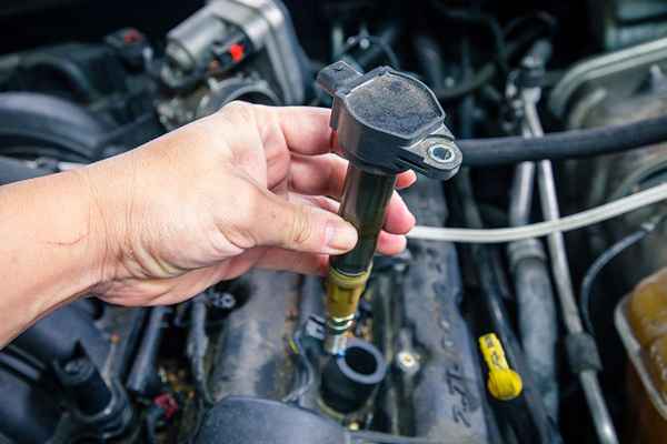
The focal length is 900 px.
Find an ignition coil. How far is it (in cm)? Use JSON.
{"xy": [375, 157], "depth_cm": 47.6}
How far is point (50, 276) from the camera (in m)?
0.52
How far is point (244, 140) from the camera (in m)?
0.57
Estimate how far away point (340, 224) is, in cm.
54.2
